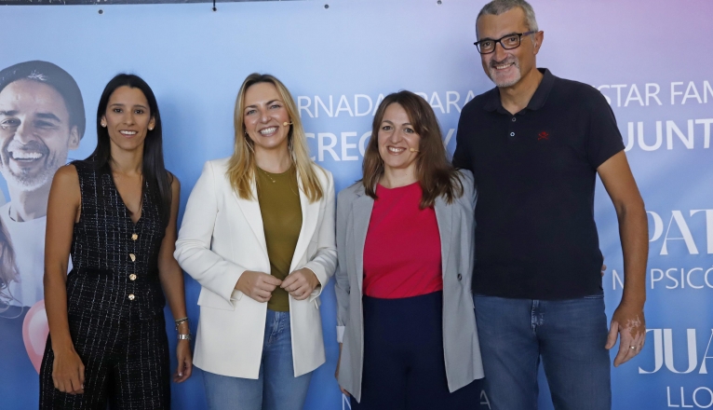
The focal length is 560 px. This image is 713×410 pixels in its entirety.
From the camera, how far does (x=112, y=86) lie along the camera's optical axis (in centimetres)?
232

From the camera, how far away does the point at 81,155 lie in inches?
112

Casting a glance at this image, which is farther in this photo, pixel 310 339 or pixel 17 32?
pixel 17 32

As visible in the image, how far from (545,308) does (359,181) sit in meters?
0.88

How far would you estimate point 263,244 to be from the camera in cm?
218

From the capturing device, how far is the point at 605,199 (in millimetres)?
2793

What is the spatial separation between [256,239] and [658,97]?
2082 millimetres

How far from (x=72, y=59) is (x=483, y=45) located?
6.73 ft

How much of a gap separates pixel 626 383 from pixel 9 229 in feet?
10.4

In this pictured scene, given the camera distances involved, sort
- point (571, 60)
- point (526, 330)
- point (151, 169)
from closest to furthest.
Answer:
1. point (526, 330)
2. point (151, 169)
3. point (571, 60)

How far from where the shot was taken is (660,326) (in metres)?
2.80

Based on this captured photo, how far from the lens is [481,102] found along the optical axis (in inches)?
89.4

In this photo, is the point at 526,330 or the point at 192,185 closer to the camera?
the point at 526,330

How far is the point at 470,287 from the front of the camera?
2.13 m

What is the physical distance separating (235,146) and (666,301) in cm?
221

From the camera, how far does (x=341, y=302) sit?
2.29 meters

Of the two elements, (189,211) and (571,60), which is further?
(571,60)

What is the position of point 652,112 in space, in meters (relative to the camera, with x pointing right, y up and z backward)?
(1.47, 0.46, -2.79)

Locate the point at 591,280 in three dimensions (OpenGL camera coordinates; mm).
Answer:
(832, -269, -1993)

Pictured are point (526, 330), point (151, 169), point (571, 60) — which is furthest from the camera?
point (571, 60)

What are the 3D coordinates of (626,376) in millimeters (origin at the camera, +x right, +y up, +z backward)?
(1351, -858, -2812)

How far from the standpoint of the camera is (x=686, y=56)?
2.77 meters

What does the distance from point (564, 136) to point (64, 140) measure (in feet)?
7.70
